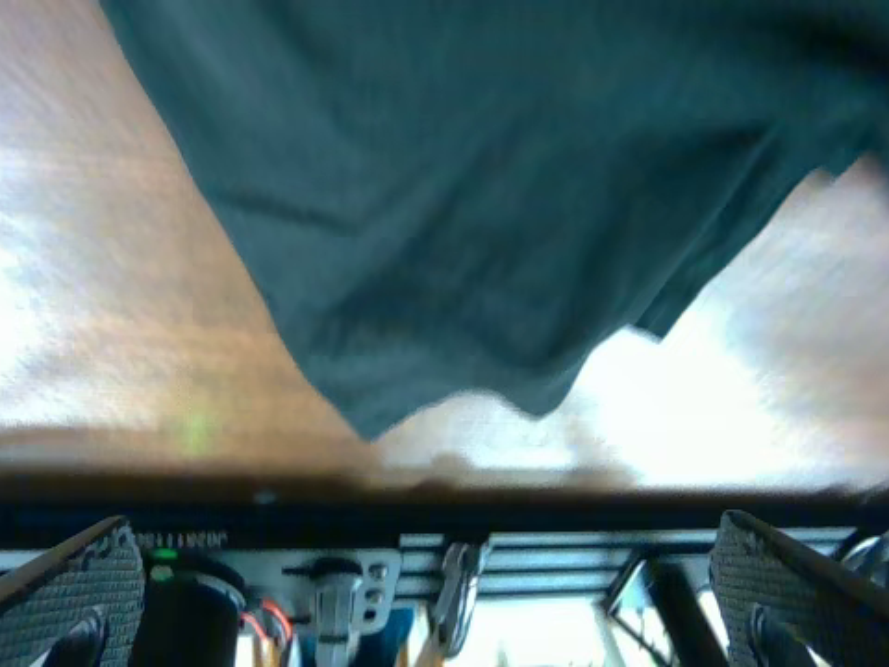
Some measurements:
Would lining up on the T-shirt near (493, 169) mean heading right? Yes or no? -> yes
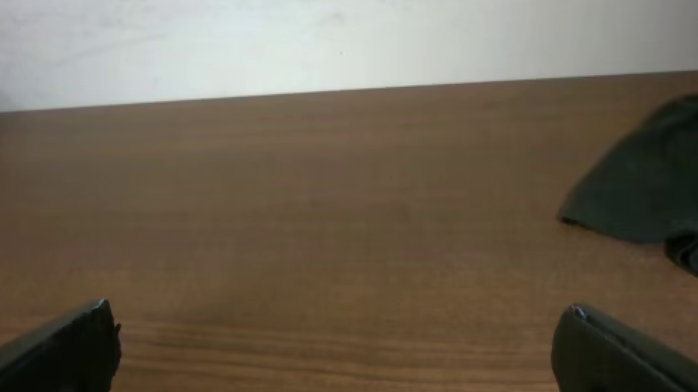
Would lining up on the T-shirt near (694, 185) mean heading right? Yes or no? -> yes
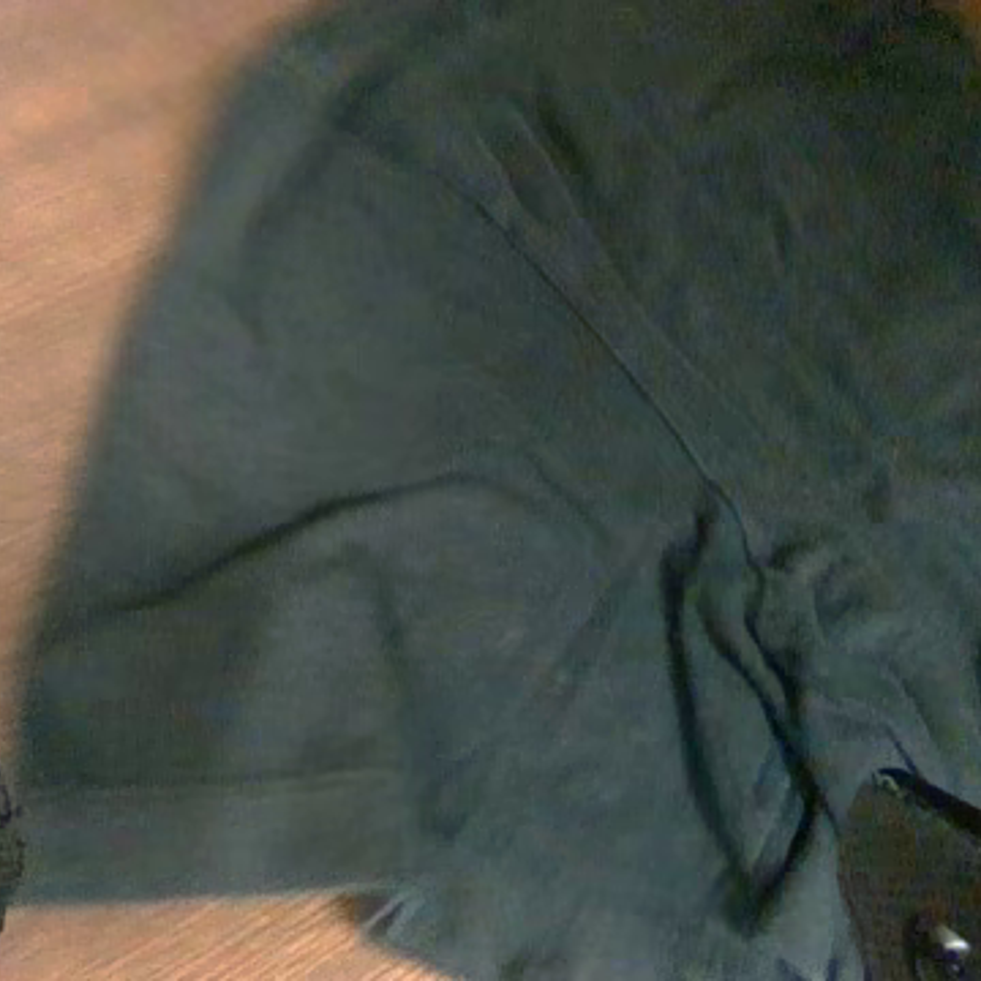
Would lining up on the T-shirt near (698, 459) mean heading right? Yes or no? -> yes
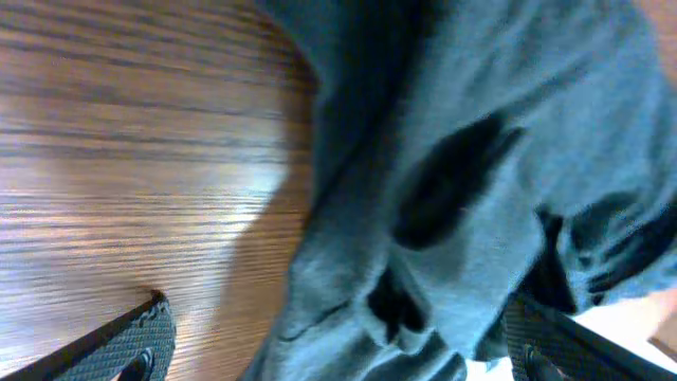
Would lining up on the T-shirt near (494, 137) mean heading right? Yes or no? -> yes
